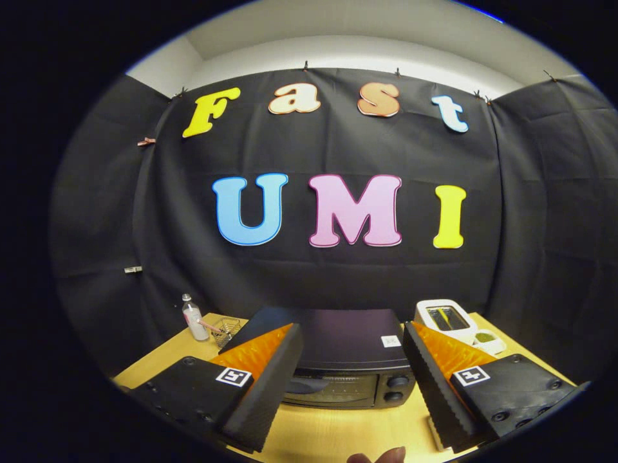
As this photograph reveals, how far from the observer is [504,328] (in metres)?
0.585

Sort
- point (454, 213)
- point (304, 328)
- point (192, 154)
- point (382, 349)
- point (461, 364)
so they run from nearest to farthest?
point (461, 364)
point (382, 349)
point (304, 328)
point (454, 213)
point (192, 154)

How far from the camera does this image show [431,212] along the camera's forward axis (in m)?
0.737

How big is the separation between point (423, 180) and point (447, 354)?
32.97 inches

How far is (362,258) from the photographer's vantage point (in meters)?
0.759

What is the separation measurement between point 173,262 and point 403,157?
113.1 cm

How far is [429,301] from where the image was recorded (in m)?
0.480

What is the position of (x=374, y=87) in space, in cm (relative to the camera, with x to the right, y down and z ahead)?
(26.6, -82.3, 76.2)

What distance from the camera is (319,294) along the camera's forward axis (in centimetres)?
77.9

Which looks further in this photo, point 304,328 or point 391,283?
point 391,283

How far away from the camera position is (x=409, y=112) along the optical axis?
0.751m

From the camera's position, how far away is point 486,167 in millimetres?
713

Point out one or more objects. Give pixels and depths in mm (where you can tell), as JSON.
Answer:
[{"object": "toaster oven", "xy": [346, 366], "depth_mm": 239}, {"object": "white tray", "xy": [449, 319], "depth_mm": 369}, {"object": "wire basket", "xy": [226, 329]}, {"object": "small bottle", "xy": [193, 318], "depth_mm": 524}, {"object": "wooden table", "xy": [346, 431]}]

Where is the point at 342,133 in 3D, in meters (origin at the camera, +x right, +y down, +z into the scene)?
(0.117, -0.462, 0.770)

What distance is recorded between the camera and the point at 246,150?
2.644 feet

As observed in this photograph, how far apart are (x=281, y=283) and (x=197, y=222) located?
464mm

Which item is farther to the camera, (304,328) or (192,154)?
(192,154)

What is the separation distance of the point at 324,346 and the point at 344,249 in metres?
0.503
